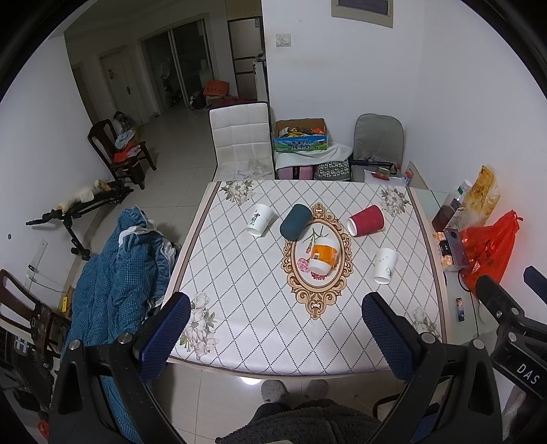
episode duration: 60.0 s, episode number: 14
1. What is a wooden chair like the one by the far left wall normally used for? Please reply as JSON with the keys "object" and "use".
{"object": "wooden chair", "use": "sitting on"}
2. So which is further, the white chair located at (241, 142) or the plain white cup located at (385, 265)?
That would be the white chair.
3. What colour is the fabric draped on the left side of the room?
Blue
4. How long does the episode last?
The episode lasts 60.0 seconds.
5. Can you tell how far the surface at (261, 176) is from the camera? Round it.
Roughly 130 cm from the viewpoint.
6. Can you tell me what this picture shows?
A wide-angle view looks down on a table with a tiled, floral-patterned top and several cups lying on it, in a room with chairs, a box and various household items around.
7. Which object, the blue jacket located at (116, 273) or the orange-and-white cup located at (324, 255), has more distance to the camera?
That would be the blue jacket.
